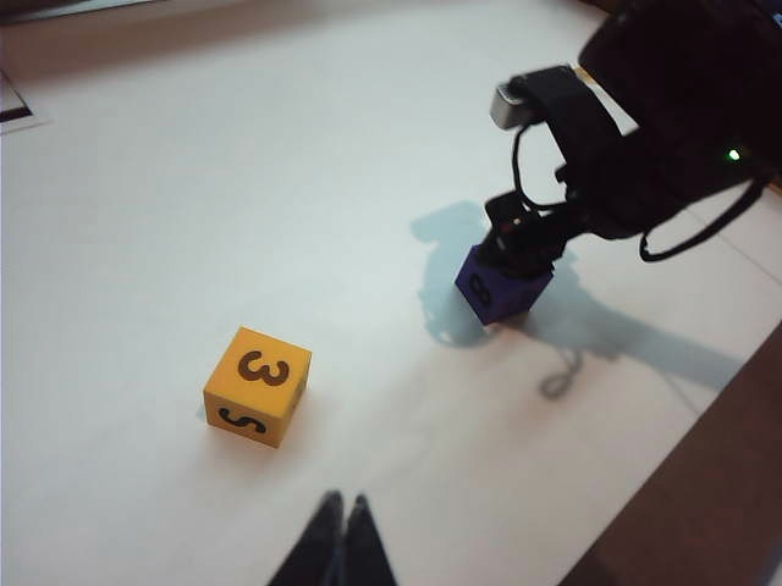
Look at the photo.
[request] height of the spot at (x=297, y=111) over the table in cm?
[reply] 0.0 centimetres.
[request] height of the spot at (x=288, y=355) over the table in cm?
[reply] 5.0 centimetres.
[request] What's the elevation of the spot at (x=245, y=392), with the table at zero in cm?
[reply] 5.0 centimetres.
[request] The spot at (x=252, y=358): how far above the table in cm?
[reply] 5.0 centimetres.
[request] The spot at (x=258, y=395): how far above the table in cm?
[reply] 5.0 centimetres.
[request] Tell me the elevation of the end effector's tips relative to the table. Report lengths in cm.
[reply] 27.5 centimetres.
